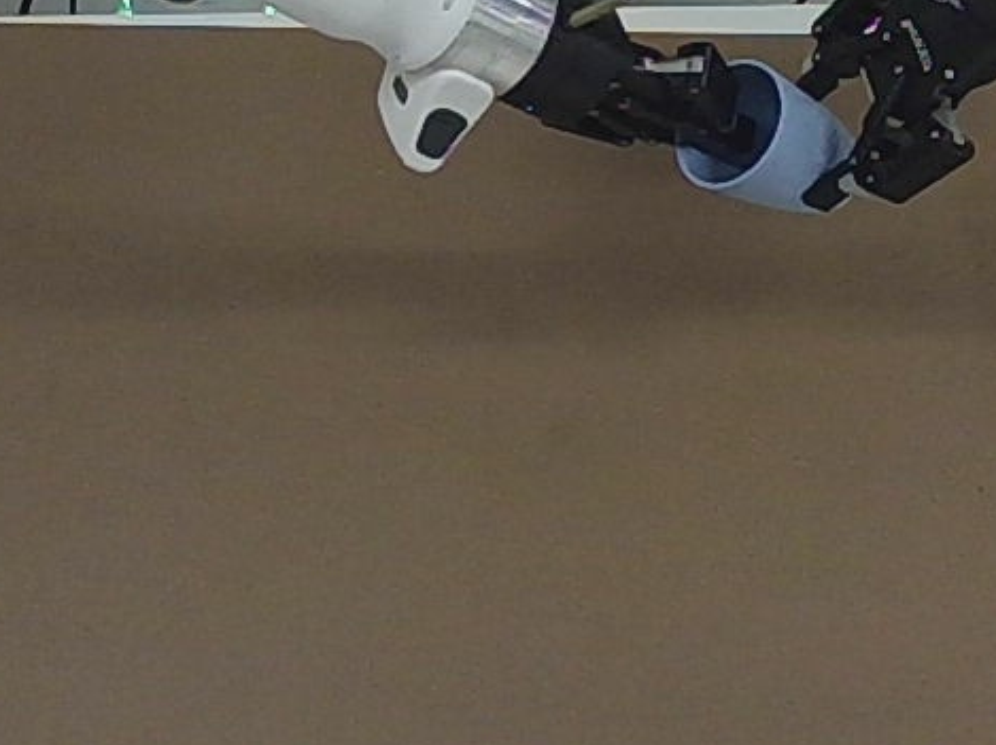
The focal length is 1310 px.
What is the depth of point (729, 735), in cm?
86.3
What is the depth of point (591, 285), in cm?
107.3
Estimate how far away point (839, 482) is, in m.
0.971
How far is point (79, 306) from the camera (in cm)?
104.8
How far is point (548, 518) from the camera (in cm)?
94.8
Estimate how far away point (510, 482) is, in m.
0.967
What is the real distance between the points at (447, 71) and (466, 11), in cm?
3.7
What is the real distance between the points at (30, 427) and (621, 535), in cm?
45.1
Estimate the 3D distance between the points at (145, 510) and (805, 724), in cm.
48.8
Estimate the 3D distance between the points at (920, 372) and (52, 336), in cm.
68.5
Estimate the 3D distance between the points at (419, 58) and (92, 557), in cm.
48.8
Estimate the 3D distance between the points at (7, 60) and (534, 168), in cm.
50.5
